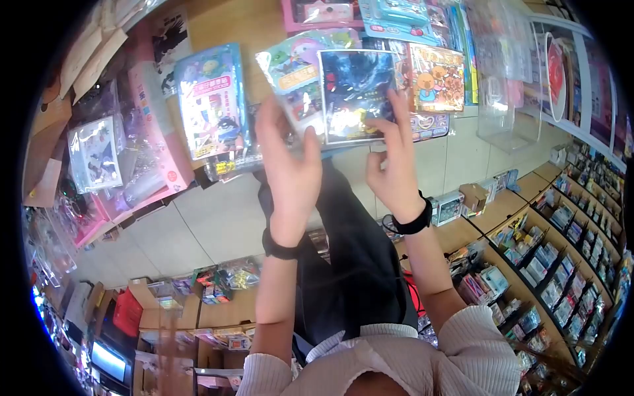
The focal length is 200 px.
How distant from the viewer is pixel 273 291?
27.0cm

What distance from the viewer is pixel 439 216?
4.788ft

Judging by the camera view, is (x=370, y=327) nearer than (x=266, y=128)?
No

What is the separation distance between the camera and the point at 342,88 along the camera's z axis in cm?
21.5

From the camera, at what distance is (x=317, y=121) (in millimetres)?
235

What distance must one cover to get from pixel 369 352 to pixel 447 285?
0.595 ft

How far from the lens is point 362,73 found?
20.6cm

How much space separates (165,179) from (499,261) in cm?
195.8

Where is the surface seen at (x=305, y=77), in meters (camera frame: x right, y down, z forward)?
(-0.030, -0.148, 0.204)

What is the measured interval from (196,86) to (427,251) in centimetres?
41.4

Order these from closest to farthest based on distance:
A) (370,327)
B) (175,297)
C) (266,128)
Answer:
(266,128), (370,327), (175,297)

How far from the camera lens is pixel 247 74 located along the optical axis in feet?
0.712

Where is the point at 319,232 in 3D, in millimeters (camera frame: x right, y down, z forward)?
(-70, 176, 1247)

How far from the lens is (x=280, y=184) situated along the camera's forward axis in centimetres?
21.1

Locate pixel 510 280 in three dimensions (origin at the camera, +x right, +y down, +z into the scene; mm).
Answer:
(1363, 584, 1004)

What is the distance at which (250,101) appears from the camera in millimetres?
236

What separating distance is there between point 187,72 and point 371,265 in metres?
0.522

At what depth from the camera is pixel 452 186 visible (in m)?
1.461

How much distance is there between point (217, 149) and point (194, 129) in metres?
0.046

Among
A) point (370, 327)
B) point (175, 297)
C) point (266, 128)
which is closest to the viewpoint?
point (266, 128)

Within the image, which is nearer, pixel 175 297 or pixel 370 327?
pixel 370 327

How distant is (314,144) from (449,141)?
1.382 meters
